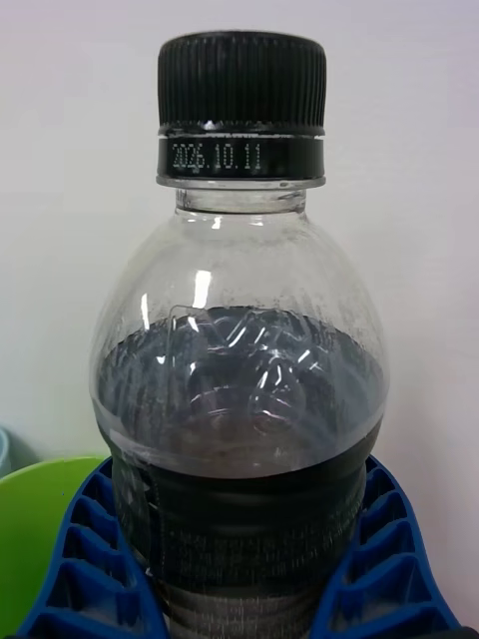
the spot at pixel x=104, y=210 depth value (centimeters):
25.5
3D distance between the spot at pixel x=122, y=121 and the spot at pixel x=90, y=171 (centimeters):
3.8
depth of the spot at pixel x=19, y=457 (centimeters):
41.1
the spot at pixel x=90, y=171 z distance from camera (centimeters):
24.9
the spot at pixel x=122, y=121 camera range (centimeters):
23.2
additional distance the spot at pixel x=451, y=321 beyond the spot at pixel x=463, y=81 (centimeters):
4.0
